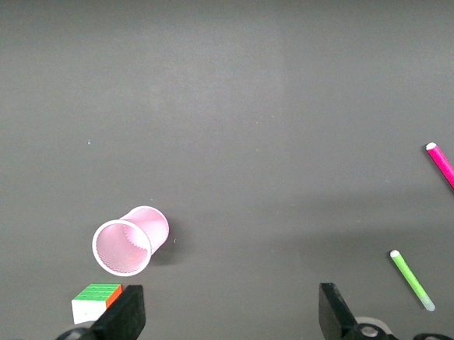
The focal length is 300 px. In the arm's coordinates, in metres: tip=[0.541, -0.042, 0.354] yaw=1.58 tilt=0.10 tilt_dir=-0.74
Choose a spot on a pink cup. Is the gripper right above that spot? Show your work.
Pink cup: pixel (145, 232)
Going straight down, the gripper lands at: (260, 192)
Offset right in the picture: about -0.171 m
Offset up in the picture: about -0.045 m
Picture right, in the arm's axes = (cos(yaw), sin(yaw)) = (cos(1.58), sin(1.58)) = (-0.009, 1.000)
Picture up, in the arm's axes = (-sin(yaw), cos(yaw)) = (-1.000, -0.009)
Move = offset right * picture right + offset up * picture up = -0.171 * (-0.009, 1.000) + (-0.045) * (-1.000, -0.009) = (0.047, -0.171) m
Goal = tip + move = (0.541, -0.042) + (0.047, -0.171) = (0.588, -0.213) m
Distance to move = sqrt(0.047^2 + (-0.171)^2) = 0.177 m
Lined up (within 0.02 m)? 0.177 >= 0.02, so no
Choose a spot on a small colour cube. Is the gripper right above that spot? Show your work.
Small colour cube: pixel (96, 303)
Going straight down, the gripper lands at: (260, 192)
Offset right in the picture: about -0.280 m
Offset up in the picture: about -0.178 m
Picture right, in the arm's axes = (cos(yaw), sin(yaw)) = (cos(1.58), sin(1.58)) = (-0.009, 1.000)
Picture up, in the arm's axes = (-sin(yaw), cos(yaw)) = (-1.000, -0.009)
Move = offset right * picture right + offset up * picture up = -0.280 * (-0.009, 1.000) + (-0.178) * (-1.000, -0.009) = (0.181, -0.278) m
Goal = tip + move = (0.541, -0.042) + (0.181, -0.278) = (0.722, -0.320) m
Distance to move = sqrt(0.181^2 + (-0.278)^2) = 0.332 m
Lined up (within 0.02 m)? 0.332 >= 0.02, so no
